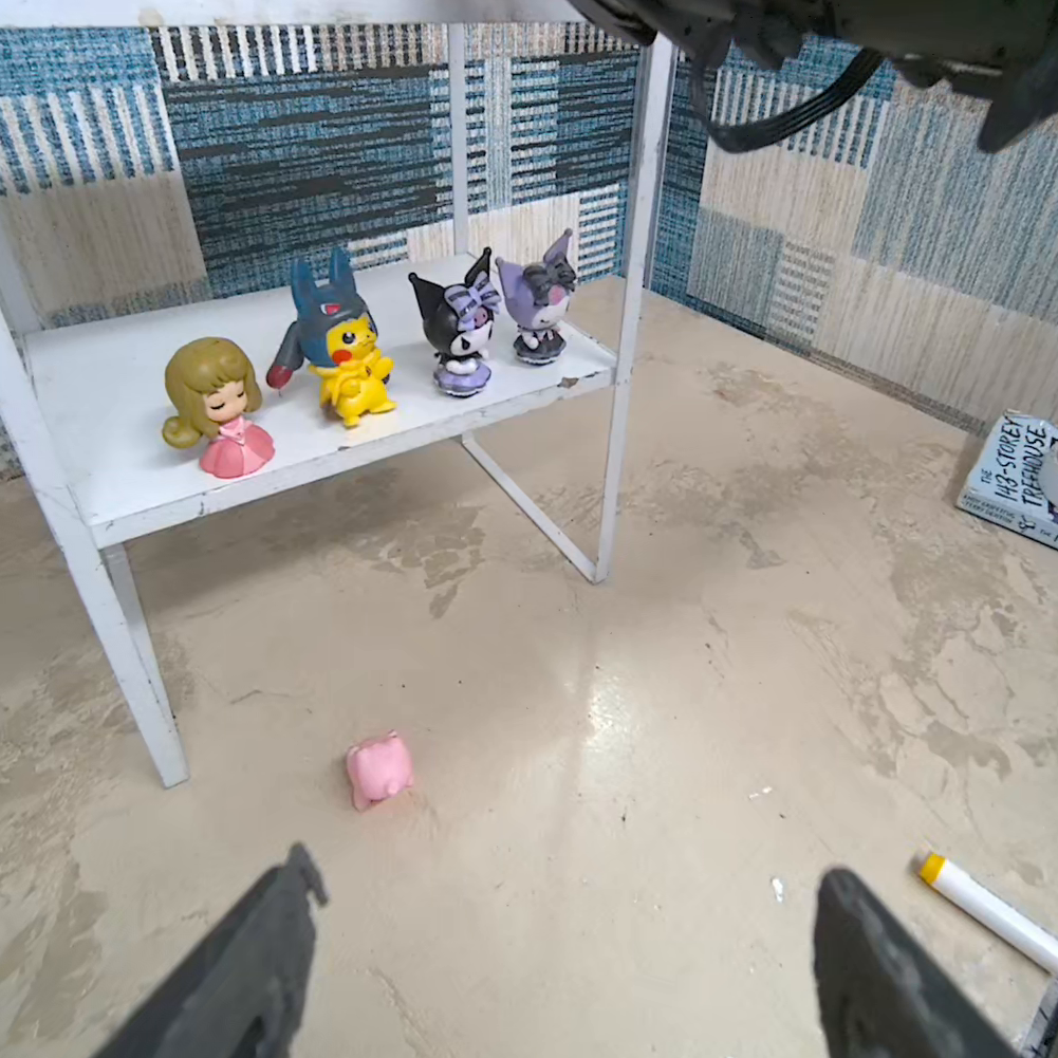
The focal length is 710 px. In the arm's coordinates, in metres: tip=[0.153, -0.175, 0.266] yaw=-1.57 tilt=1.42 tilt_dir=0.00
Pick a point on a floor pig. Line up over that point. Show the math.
Floor pig: pixel (378, 767)
Spot straight below the gripper: below the image
Error right in the image ≈ -0.081 m
Error up in the image ≈ 0.172 m
Image right, in the arm's axes = (cos(yaw), sin(yaw)) = (cos(-1.57), sin(-1.57)) = (0.001, -1.000)
Image up, in the arm's axes = (-sin(yaw), cos(yaw)) = (1.000, 0.001)
Move = error right * image right + error up * image up = -0.081 * (0.001, -1.000) + 0.172 * (1.000, 0.001) = (0.172, 0.081) m
New position = tip + move = (0.153, -0.175) + (0.172, 0.081) = (0.325, -0.094) m
Distance to move = sqrt(0.172^2 + 0.081^2) = 0.190 m
Lined up to begin with (within 0.02 m)? 0.190 >= 0.02, so no
